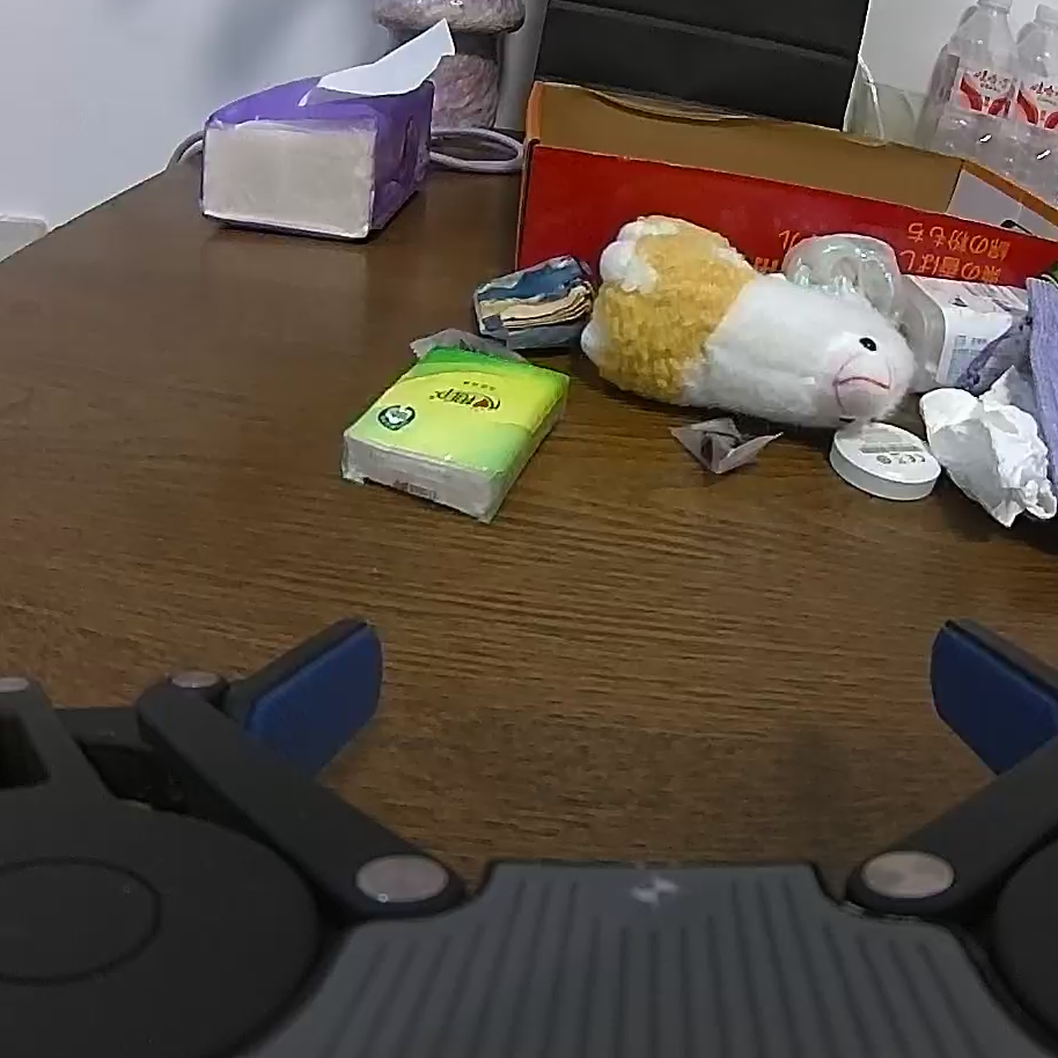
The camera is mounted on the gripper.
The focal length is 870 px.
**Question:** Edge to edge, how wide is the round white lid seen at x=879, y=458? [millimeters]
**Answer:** 39mm.

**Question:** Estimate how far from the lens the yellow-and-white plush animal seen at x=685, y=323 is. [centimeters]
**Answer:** 29.3cm.

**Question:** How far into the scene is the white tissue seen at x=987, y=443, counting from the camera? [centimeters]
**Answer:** 27.4cm.

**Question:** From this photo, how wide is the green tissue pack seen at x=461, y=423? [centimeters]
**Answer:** 5.1cm.

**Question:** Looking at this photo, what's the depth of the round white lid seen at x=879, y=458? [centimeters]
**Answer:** 29.5cm.

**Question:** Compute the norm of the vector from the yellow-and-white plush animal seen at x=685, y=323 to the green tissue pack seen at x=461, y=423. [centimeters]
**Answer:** 8.8cm.

